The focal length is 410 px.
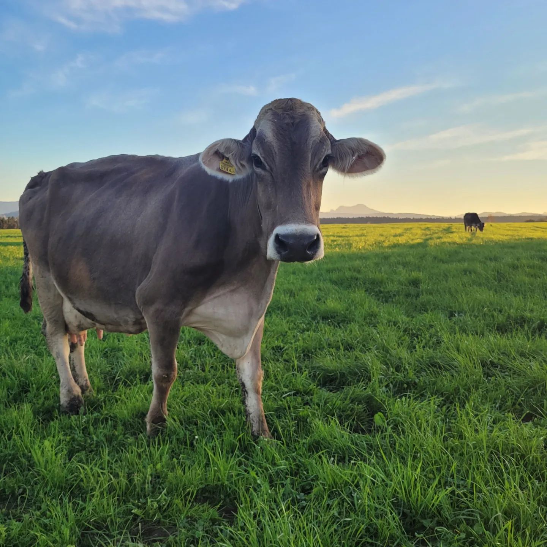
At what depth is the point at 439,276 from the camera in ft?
30.5

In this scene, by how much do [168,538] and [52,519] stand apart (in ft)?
2.33

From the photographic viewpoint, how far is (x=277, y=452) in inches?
118

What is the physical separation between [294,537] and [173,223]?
2.32 m

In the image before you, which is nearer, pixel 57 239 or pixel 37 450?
pixel 37 450

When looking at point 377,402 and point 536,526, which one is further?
point 377,402

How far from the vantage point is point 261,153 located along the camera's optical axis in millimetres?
2863

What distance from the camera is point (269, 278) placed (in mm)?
3377

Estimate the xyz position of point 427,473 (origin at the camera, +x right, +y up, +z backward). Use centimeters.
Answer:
(100, -130, -263)

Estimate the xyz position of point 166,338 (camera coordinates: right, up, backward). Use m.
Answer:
(-0.85, -0.52, -3.23)

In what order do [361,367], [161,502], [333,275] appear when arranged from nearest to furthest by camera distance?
1. [161,502]
2. [361,367]
3. [333,275]

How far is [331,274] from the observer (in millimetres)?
9945

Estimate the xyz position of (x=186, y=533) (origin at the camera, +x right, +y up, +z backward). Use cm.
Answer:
(-49, -146, -229)

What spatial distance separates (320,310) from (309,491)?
4.20 m

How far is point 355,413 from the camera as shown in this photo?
361cm

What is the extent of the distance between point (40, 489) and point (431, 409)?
298 centimetres

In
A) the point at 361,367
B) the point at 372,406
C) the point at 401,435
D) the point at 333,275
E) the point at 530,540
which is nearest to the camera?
the point at 530,540

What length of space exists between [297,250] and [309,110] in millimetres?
1234

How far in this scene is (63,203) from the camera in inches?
164

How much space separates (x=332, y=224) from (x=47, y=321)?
2259 inches

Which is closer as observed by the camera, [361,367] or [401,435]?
[401,435]

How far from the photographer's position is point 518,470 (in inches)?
104

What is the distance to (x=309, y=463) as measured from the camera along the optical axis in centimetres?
283
